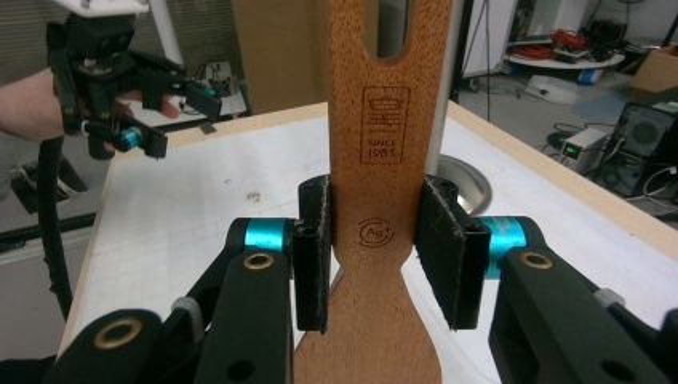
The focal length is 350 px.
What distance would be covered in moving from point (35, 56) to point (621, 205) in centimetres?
292.0

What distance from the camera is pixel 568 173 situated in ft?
1.481

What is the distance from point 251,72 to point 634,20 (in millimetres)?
2831

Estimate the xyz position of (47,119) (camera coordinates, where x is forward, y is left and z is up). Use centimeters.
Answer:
(29.5, 25.0, 6.2)

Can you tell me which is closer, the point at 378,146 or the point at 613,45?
the point at 378,146

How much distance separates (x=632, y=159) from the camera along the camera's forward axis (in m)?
1.322

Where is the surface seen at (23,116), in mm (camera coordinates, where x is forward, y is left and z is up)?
(292, 267, 64)

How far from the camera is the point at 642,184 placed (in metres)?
1.339

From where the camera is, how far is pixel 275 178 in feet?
1.453

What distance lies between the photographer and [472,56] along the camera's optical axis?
2227mm

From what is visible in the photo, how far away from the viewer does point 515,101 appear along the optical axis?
218.8 cm

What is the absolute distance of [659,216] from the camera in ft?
4.158

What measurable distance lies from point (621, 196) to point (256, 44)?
1752mm

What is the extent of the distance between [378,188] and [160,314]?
0.899 feet

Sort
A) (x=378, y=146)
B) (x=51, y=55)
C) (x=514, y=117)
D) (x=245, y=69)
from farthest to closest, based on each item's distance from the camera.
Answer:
(x=514, y=117) > (x=245, y=69) > (x=51, y=55) > (x=378, y=146)

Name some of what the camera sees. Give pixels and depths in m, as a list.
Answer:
- spatula (384, 120): 0.087 m

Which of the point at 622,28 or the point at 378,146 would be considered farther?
the point at 622,28

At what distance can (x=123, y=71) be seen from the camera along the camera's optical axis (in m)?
0.310
